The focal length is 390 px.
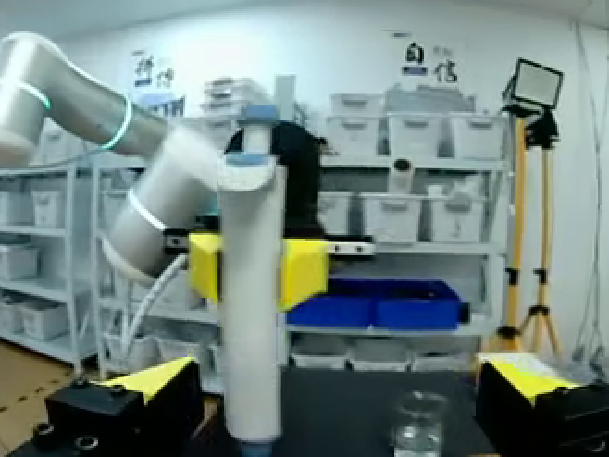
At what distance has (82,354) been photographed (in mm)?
2277

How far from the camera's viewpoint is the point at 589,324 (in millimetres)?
2108

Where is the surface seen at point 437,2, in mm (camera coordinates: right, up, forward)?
(894, 1584, 2286)

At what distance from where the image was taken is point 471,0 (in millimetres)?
2222

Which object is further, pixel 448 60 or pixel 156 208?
pixel 448 60

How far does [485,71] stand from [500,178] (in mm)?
791

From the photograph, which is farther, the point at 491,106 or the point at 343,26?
the point at 343,26

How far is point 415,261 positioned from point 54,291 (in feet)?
8.03

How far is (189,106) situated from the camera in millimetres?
2610

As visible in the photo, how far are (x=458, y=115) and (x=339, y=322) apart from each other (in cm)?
117.8

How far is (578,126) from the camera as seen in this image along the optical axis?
83.34 inches

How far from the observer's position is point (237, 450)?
1.473 feet

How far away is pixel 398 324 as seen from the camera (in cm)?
178.4

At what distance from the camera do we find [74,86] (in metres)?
0.50

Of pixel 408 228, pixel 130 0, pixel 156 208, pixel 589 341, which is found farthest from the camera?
pixel 130 0

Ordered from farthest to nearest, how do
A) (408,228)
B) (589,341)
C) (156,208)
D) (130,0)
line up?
(130,0), (589,341), (408,228), (156,208)

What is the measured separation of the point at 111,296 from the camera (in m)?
2.27

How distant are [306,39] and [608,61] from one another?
2258 mm

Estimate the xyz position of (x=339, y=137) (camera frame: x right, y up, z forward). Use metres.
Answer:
(0.179, 0.473, 1.994)

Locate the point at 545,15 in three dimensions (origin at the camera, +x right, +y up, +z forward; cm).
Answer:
(171.0, 156.7, 213.6)

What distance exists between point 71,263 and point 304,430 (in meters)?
2.23

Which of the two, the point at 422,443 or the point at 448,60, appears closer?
the point at 422,443

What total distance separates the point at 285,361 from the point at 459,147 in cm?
142.7
